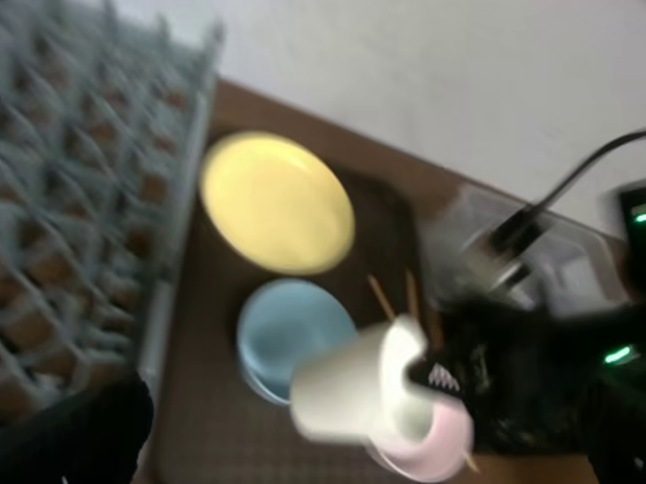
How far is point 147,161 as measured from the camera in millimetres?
476

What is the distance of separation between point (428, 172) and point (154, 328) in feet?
1.720

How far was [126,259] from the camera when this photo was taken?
418mm

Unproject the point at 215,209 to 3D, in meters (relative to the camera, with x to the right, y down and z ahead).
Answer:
(-0.114, -0.035, 0.490)

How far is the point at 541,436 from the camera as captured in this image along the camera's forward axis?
241 millimetres

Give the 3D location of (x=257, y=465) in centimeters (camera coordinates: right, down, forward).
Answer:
(-5.6, 19.3, 39.4)

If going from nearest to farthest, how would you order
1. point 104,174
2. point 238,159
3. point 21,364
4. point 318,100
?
point 21,364 < point 104,174 < point 238,159 < point 318,100

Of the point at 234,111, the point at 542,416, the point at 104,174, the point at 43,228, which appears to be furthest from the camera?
the point at 234,111

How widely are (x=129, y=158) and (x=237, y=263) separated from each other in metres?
0.150

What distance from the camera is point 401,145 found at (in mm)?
712

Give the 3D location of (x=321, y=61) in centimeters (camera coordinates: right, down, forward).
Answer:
(-0.1, -23.6, 58.7)

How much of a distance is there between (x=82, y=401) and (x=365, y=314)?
1.497ft

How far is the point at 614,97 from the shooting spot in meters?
0.627

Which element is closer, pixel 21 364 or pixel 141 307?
pixel 21 364

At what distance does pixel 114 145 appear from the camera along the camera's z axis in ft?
1.526

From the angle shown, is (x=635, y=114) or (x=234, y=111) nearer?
(x=234, y=111)

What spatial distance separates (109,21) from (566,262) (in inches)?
29.46

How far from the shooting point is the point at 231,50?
576mm

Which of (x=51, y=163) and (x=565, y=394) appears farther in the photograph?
(x=51, y=163)

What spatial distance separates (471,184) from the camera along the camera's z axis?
0.761 metres

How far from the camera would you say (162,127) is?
1.655 feet

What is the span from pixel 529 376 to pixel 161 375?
29.4cm

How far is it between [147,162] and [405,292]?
1.095ft
